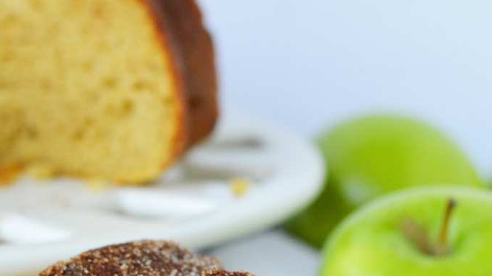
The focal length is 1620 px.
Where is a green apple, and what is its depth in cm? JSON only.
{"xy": [378, 167], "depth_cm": 60.7}
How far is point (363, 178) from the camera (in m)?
0.607
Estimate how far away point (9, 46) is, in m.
0.583
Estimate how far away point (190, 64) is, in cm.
54.8
